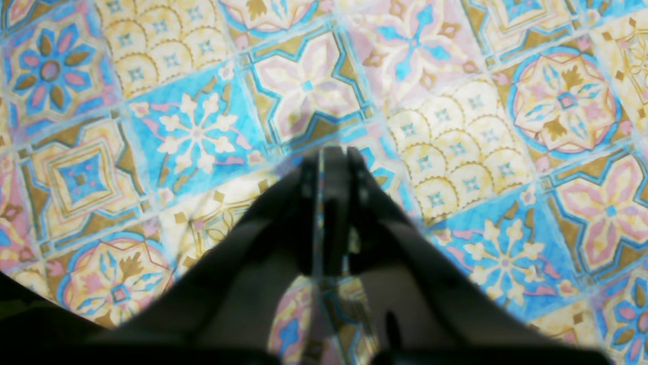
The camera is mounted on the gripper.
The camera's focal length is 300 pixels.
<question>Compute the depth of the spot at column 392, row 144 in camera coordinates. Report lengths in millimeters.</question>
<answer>222 mm</answer>
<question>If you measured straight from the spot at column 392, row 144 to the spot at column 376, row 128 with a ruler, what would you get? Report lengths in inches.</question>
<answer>0.7 in</answer>
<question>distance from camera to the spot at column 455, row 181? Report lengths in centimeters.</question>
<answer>21.8 cm</answer>
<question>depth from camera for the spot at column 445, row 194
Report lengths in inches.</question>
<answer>8.5 in</answer>
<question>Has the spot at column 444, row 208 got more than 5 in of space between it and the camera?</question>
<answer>yes</answer>
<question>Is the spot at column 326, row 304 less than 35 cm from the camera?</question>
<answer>yes</answer>
